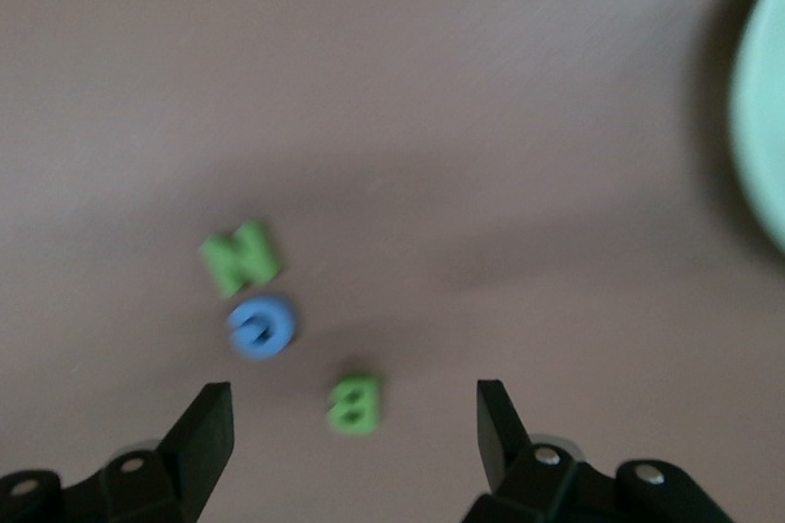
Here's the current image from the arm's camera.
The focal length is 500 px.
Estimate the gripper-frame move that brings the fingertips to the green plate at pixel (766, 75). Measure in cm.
The three-part move needed to put the fingertips on the green plate at pixel (766, 75) is 17.4 centimeters right, 11.2 centimeters up and 6.1 centimeters forward.
